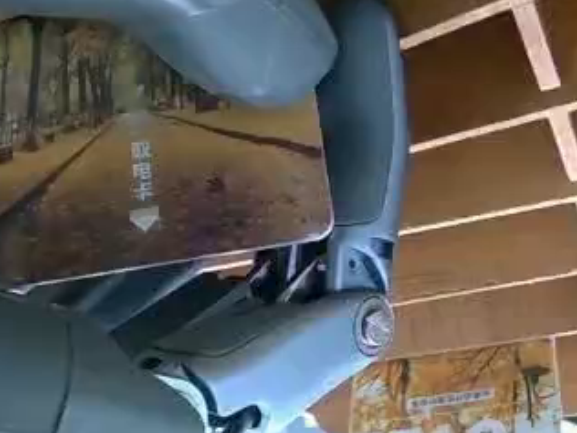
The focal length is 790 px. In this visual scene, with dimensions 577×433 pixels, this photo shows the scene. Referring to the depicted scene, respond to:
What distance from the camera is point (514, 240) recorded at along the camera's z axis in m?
0.187

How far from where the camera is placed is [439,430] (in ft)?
0.663

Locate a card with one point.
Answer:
(150, 170)

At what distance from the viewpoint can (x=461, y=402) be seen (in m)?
0.204

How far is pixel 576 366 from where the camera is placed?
0.740 ft

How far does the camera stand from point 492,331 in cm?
20.9
